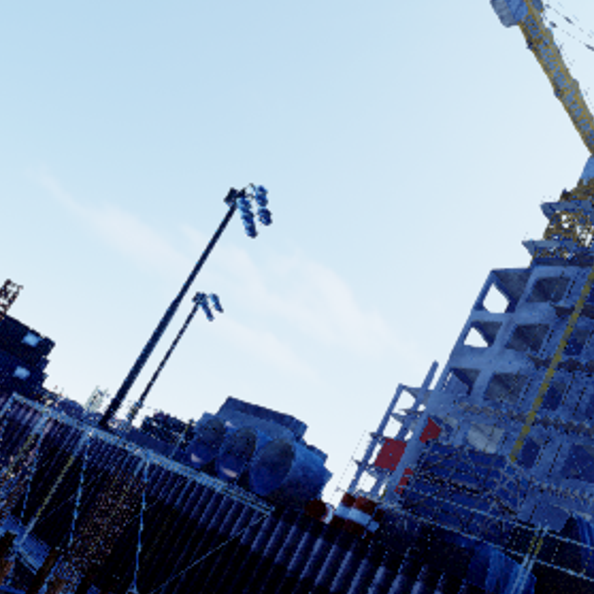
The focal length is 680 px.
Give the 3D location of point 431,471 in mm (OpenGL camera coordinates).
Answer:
(2951, -3863, -14350)

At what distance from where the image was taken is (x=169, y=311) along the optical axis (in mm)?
28558

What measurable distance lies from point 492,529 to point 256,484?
7.14 metres

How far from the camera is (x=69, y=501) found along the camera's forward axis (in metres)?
23.6

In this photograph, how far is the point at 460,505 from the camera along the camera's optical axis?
1250cm

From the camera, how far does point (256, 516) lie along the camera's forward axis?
16.1 metres

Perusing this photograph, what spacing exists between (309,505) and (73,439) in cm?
1245

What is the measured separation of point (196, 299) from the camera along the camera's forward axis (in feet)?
155

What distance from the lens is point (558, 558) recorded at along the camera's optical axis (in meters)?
14.3

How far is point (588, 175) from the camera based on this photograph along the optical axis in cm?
6733

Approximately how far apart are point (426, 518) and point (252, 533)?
15.0 ft

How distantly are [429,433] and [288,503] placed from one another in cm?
6189

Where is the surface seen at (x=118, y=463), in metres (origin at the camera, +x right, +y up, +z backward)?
(-5.68, -5.50, -22.57)

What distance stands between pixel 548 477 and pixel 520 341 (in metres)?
14.8

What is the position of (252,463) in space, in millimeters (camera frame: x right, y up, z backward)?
(-1173, -4576, -18400)

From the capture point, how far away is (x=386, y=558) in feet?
41.2

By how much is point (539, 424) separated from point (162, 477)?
27702mm

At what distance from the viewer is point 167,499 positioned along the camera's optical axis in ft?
63.3
